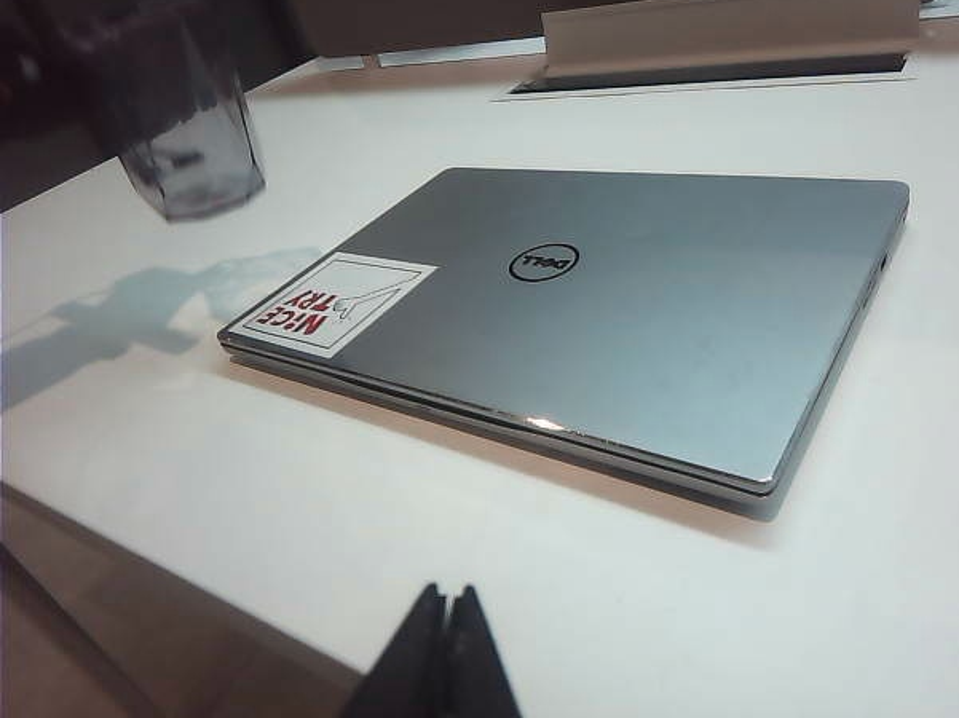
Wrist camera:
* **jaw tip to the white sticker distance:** 35.3 centimetres
